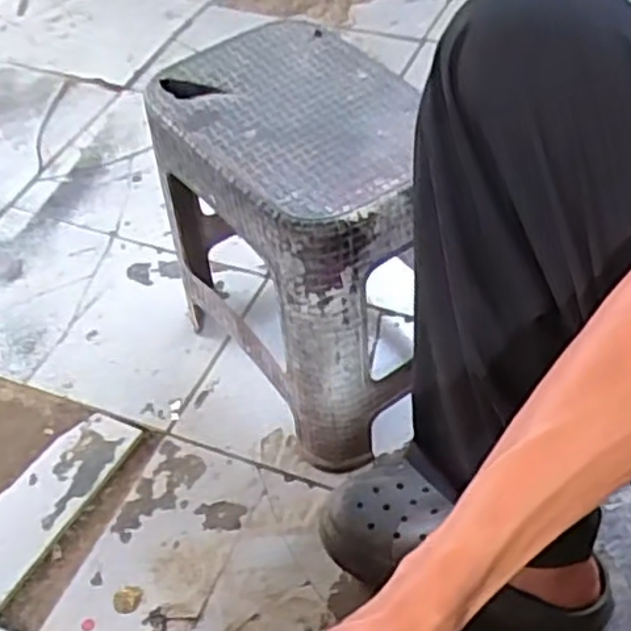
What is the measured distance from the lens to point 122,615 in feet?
2.371

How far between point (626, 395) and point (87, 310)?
2.544 feet

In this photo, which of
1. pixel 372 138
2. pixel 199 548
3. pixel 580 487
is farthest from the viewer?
pixel 199 548

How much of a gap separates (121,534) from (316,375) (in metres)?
0.263

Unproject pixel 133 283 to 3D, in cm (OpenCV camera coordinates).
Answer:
(-22.6, -3.4, 102.5)

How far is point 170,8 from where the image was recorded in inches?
57.14

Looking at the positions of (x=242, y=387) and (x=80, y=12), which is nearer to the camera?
(x=242, y=387)

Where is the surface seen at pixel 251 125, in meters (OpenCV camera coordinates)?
(-0.052, -0.157, 0.714)

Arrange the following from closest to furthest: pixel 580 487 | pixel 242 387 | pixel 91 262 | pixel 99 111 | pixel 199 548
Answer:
1. pixel 580 487
2. pixel 199 548
3. pixel 242 387
4. pixel 91 262
5. pixel 99 111

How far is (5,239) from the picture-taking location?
1.101 metres

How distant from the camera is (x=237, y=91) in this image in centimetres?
75.1

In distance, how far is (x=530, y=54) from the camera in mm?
412

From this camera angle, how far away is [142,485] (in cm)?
82.3

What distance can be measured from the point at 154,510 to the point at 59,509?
0.327 ft

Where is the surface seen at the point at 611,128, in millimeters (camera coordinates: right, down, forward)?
(154, -95, 415)

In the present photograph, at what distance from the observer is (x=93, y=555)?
77.3cm

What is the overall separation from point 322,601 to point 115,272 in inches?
20.68

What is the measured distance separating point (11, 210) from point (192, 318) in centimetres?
36.4

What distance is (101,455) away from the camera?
0.854m

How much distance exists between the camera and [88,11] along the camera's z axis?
58.67 inches

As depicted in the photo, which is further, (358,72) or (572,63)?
(358,72)

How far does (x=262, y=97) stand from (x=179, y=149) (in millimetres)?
86

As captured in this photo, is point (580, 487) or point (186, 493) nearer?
point (580, 487)
